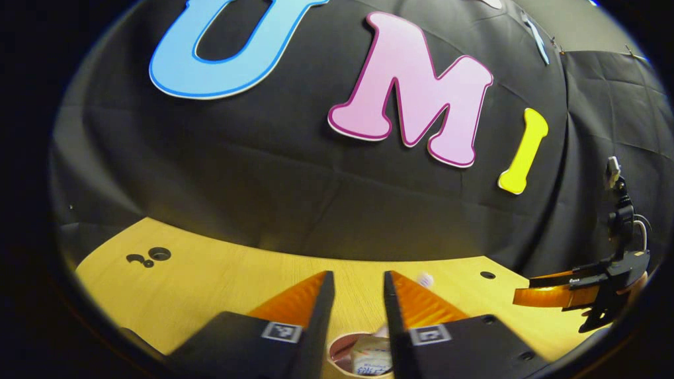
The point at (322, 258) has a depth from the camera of 465 mm.
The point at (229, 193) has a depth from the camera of 366 mm.
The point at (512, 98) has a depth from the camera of 381 mm.
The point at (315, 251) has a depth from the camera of 452 mm.
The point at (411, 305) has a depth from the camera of 90 mm.
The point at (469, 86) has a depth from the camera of 349 mm.
